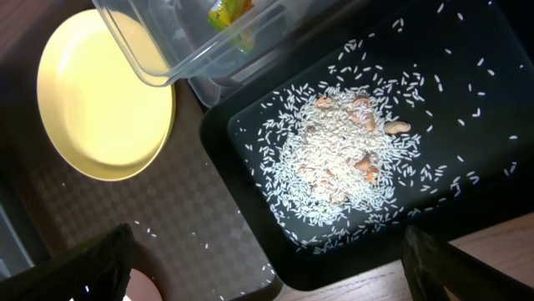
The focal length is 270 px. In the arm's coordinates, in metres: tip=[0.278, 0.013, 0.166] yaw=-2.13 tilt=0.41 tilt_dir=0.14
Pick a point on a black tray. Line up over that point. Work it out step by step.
Black tray: pixel (494, 201)
Going straight down, the gripper lands at: (313, 165)
Gap right in the picture ≈ 0.145 m
Gap up in the picture ≈ -0.020 m
Picture right, in the arm's axes = (cos(yaw), sin(yaw)) = (cos(-2.13), sin(-2.13)) = (-0.531, -0.848)
Picture up, in the arm's axes = (-sin(yaw), cos(yaw)) = (0.848, -0.531)
Move = gap right × picture right + gap up × picture up = 0.145 × (-0.531, -0.848) + (-0.020) × (0.848, -0.531) = (-0.094, -0.112) m
New position = tip + move = (0.278, 0.013) + (-0.094, -0.112) = (0.184, -0.099) m
Length of the move = √((-0.094)² + (-0.112)²) = 0.146 m
Lined up already (within 0.02 m)? 0.146 ≥ 0.02, so no
